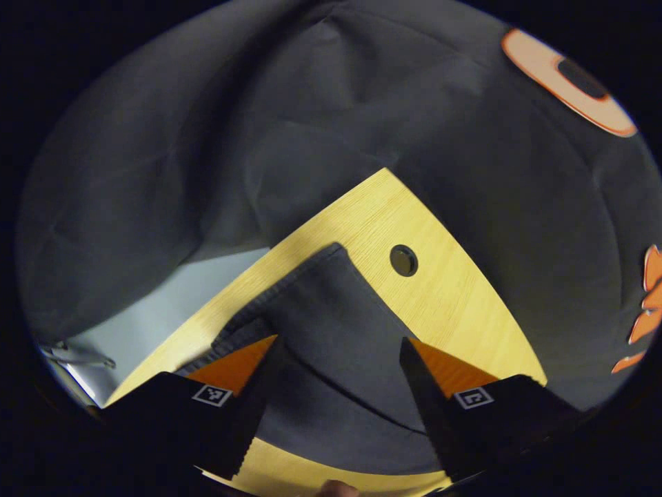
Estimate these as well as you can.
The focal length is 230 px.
1. which one is more distant the point at (463, 251) or the point at (378, 395)
(a) the point at (378, 395)
(b) the point at (463, 251)
(b)
2. which one is more distant the point at (518, 291) or the point at (163, 293)
(a) the point at (518, 291)
(b) the point at (163, 293)
(b)
3. which one is more distant the point at (414, 223) or the point at (285, 311)
(a) the point at (285, 311)
(b) the point at (414, 223)
(b)
4. What's the spatial distance between the point at (463, 251) and the point at (163, 293)?
(a) 207.5 cm
(b) 117.2 cm
(c) 367.3 cm
(b)
5. Give the depth of the point at (409, 230) relative to the camera.
(a) 86.1 cm
(b) 185.7 cm
(c) 39.9 cm
(c)
6. What's the as-the-crow-flies distance from the point at (414, 223) to the point at (409, 230)?
(a) 2.5 cm
(b) 5.1 cm
(a)
